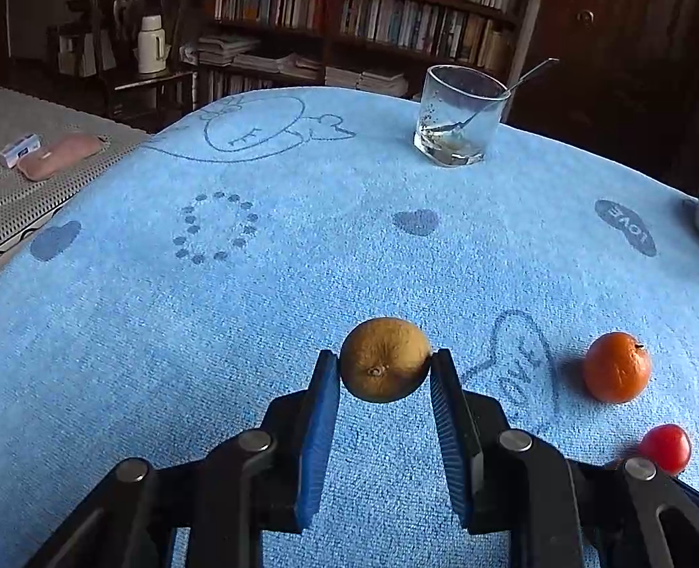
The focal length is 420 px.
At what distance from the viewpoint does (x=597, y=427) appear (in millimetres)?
176

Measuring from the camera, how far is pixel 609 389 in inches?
6.91

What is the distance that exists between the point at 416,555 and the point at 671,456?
13.0cm

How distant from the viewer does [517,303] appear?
0.748 feet

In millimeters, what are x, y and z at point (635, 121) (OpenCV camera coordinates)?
(1261, -708, 1417)

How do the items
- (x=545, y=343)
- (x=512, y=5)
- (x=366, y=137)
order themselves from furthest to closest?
(x=512, y=5) > (x=366, y=137) > (x=545, y=343)

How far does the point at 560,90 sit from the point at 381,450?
1.884 m

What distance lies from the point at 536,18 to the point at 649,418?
181.6cm

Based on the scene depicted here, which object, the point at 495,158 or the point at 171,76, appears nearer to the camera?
the point at 495,158

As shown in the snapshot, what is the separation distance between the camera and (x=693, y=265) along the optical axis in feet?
0.938

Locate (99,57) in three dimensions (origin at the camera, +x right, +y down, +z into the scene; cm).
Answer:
(-119.5, -101.6, 146.6)

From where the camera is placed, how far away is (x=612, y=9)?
3.919ft

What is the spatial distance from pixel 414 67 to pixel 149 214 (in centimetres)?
175.0

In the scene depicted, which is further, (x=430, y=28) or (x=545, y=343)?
(x=430, y=28)

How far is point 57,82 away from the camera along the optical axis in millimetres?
2340

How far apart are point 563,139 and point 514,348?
6.044 feet

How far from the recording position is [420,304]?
8.68 inches

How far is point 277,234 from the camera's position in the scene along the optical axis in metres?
0.244

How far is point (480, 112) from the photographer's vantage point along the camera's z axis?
313mm

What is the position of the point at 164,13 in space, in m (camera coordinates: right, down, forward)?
(-0.944, -1.293, 1.573)

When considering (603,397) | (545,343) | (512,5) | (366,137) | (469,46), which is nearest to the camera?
(603,397)

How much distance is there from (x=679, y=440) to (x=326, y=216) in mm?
243

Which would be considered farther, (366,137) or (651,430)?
(366,137)
